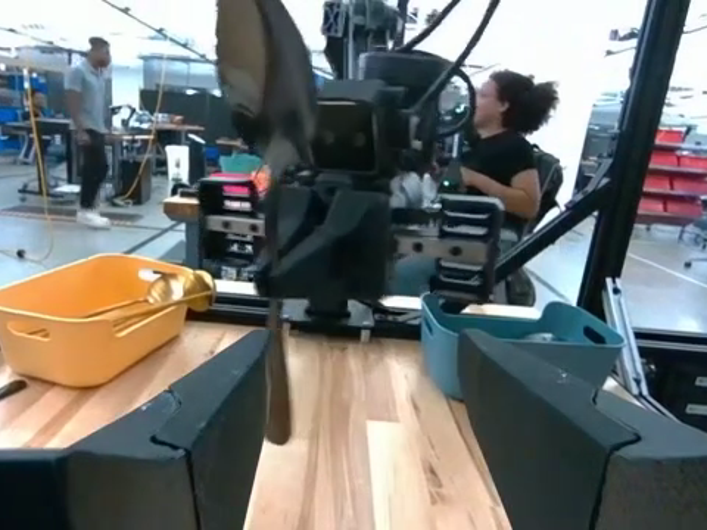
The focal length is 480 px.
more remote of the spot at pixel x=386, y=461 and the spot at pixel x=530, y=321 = spot at pixel x=530, y=321
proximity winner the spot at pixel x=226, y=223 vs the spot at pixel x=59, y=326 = spot at pixel x=226, y=223
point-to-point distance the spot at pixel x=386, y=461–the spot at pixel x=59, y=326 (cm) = 32.0
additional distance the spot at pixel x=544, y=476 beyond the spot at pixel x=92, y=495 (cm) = 3.9
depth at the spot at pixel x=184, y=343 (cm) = 57.7
